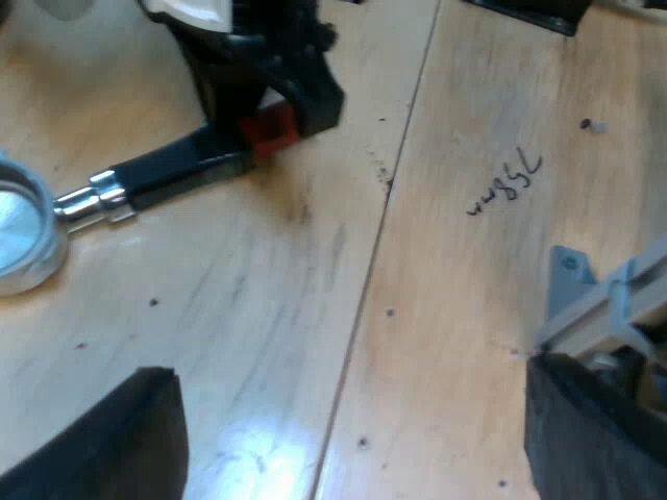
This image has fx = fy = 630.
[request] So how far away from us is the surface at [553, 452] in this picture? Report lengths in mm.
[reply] 108
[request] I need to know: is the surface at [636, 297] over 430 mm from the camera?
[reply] no
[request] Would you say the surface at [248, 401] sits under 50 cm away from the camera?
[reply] yes
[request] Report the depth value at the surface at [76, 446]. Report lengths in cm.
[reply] 8.8
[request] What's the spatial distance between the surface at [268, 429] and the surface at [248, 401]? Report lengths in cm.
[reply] 1.6
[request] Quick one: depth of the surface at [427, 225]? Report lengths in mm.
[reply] 364
